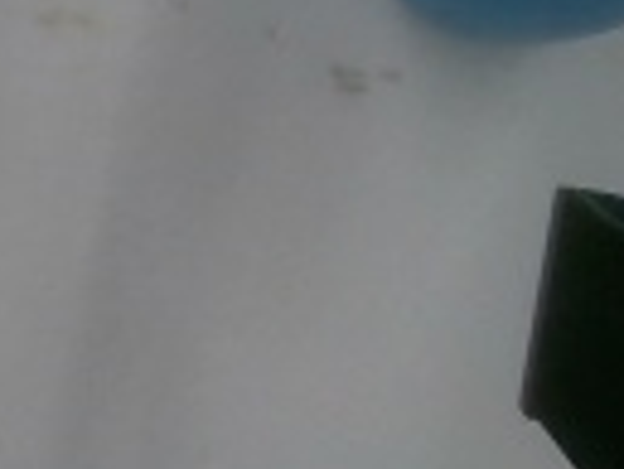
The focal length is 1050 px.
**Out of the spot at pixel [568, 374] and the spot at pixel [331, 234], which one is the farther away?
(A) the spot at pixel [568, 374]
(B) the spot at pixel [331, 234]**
B

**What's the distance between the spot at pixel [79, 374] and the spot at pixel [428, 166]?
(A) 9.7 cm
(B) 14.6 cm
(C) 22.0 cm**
A

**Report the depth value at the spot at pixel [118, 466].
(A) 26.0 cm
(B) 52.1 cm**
A

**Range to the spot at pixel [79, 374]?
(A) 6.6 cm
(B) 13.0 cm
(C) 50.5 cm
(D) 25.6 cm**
D

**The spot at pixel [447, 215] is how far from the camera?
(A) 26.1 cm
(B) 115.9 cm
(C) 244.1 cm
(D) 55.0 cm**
A

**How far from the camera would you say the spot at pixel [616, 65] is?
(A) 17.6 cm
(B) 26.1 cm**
B

